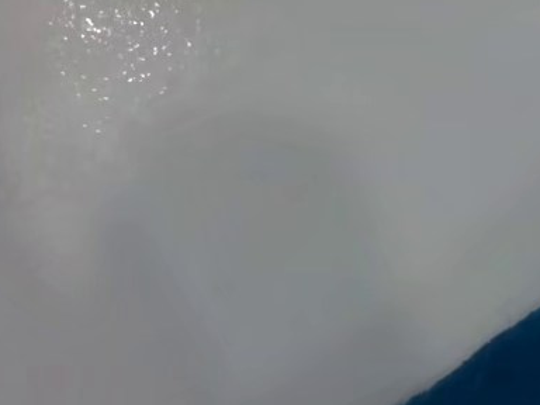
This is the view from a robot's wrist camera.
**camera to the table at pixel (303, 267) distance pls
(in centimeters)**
approximately 24 centimeters

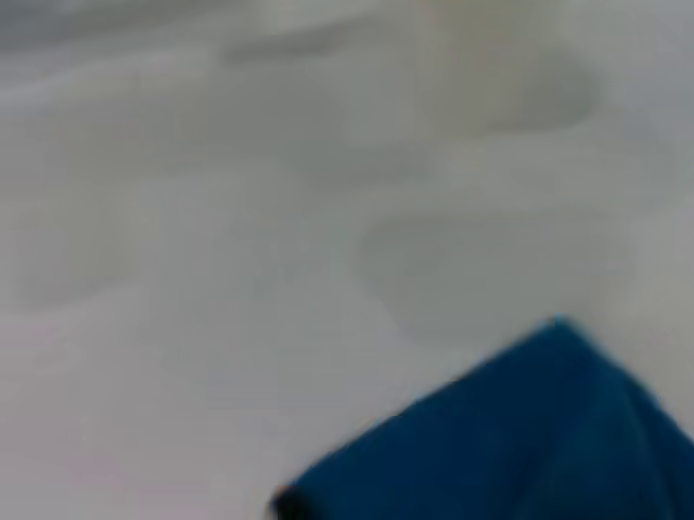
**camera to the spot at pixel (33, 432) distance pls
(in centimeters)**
approximately 22 centimeters

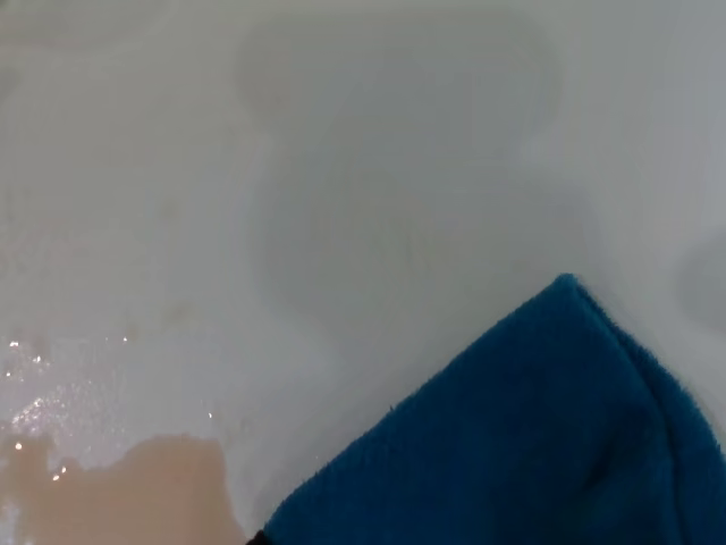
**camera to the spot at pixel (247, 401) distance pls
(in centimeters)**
approximately 24 centimeters

